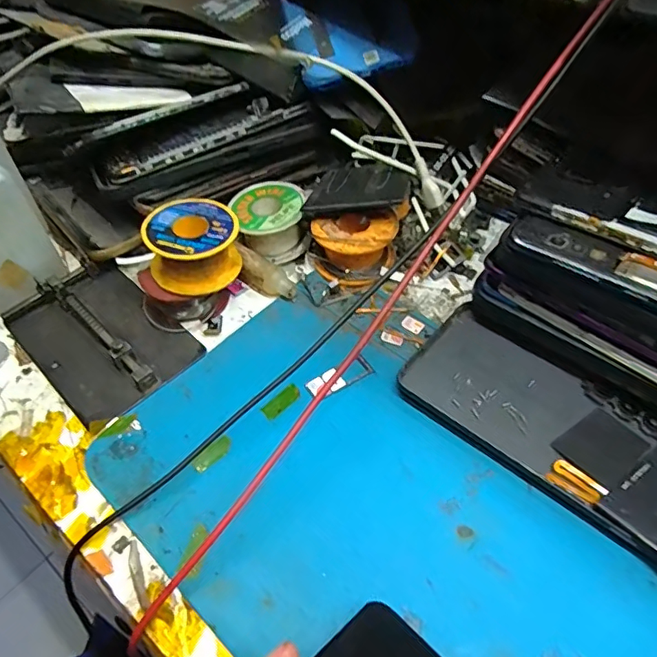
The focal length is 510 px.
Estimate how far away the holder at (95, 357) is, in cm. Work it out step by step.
Edge pixels: (46, 291), (136, 403)
Real size ≈ 8.8 cm
Size in pixels = √((136 − 46)² + (403 − 291)²) = 144 px
Depth = focal length × real size / size in pixels = 510 × 8.8 / 144 = 31.2 cm
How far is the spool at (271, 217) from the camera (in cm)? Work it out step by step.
Edge pixels: (276, 180), (276, 264)
Real size ≈ 5.7 cm
Size in pixels = 264 − 180 = 84 px
Depth = focal length × real size / size in pixels = 510 × 5.7 / 84 = 34.6 cm
